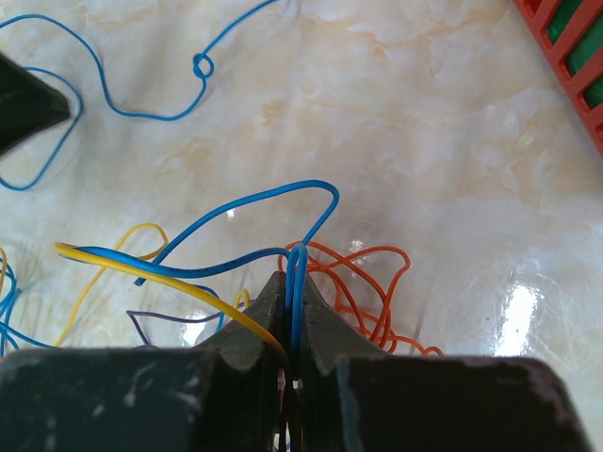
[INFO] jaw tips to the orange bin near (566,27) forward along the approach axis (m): 0.050
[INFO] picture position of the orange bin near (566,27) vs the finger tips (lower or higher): higher
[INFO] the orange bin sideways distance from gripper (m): 0.093 right
